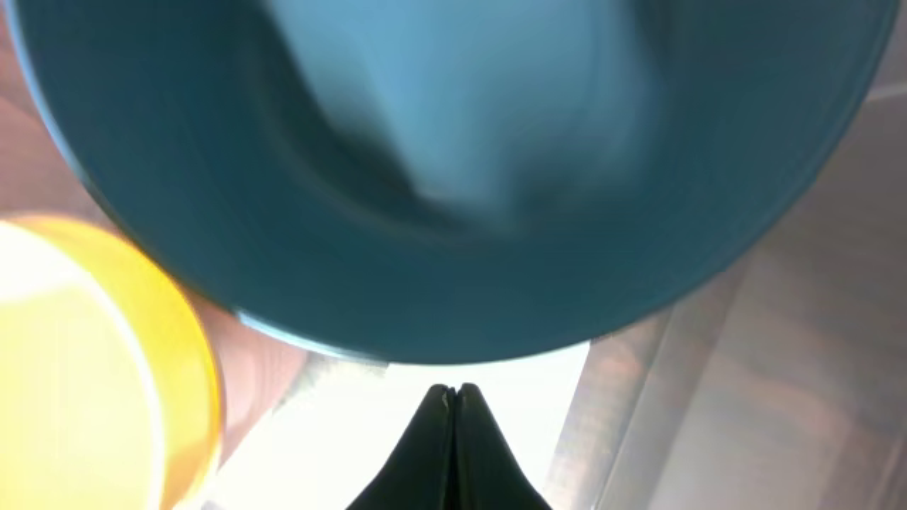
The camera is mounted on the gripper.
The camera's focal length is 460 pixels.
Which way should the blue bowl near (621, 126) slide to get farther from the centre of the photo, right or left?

right

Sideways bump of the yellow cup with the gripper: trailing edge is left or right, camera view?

right

